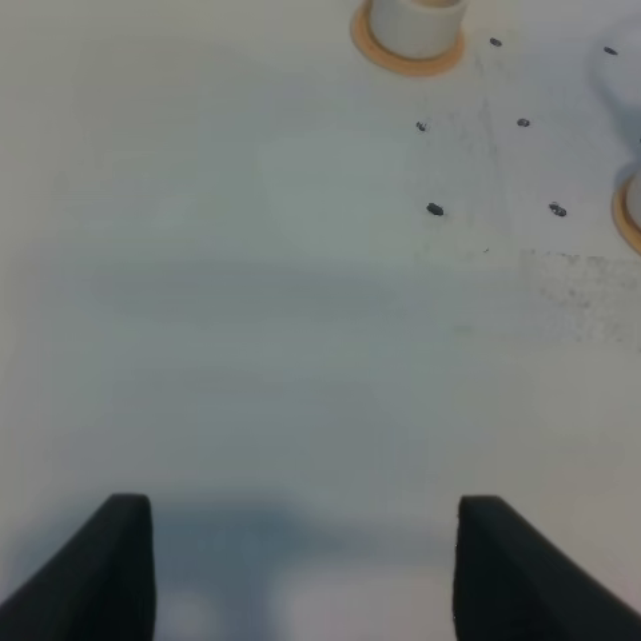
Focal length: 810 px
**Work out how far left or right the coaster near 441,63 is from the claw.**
0.088 m right

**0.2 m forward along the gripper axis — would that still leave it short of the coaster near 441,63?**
yes

